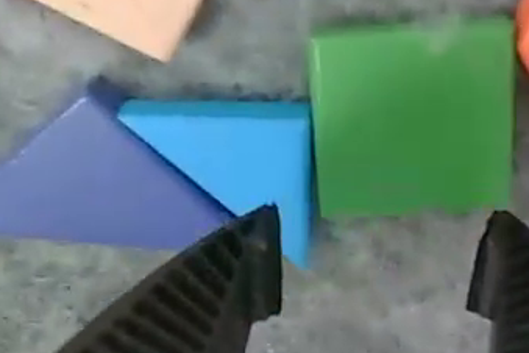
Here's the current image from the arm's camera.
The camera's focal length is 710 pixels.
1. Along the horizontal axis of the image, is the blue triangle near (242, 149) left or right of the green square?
left
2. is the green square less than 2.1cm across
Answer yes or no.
no
